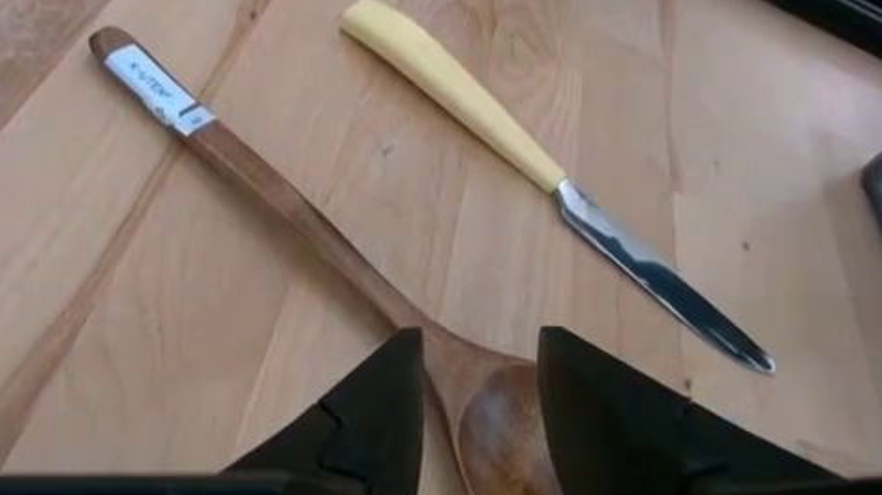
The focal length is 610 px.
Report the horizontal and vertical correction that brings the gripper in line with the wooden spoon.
For a straight-on approach to the wooden spoon, shift the end effector 1 centimeter to the right and 4 centimeters down.
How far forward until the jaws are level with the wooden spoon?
Measured along the approach axis, the fingertips are short of the wooden spoon by 5 centimeters.
